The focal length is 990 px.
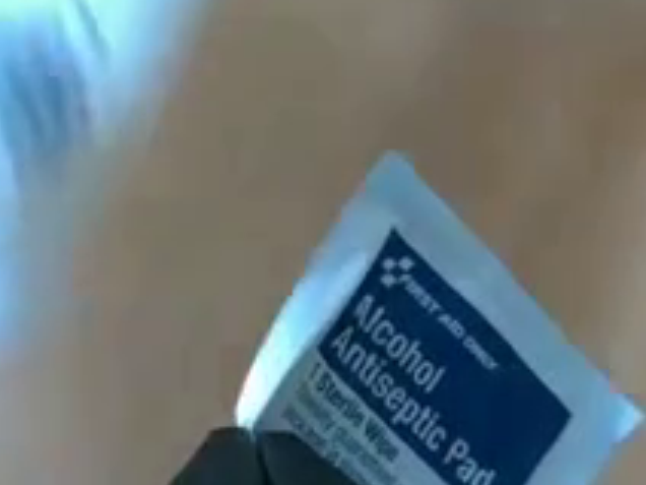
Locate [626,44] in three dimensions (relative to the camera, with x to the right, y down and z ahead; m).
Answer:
(0.076, -0.050, 0.270)

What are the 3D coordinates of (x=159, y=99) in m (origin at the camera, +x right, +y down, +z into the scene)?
(-0.040, -0.034, 0.238)

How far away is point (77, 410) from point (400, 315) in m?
0.106

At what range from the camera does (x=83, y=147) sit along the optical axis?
8.86 inches

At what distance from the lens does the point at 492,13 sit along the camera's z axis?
0.879 feet

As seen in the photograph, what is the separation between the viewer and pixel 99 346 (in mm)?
208

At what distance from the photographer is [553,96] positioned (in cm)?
25.8

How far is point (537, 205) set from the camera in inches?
9.56

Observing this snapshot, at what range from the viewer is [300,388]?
0.375 feet

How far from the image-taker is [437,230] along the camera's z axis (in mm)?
120

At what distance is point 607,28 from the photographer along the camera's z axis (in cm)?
27.1

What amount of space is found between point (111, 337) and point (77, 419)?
0.020 metres

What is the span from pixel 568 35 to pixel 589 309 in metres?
0.077

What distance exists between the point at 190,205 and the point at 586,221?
0.093m

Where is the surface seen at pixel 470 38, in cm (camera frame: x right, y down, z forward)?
(3.6, -5.1, 26.3)

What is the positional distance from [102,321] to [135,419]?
2.3cm

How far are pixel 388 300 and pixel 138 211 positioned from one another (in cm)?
11.9

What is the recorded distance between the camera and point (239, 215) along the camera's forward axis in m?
0.228
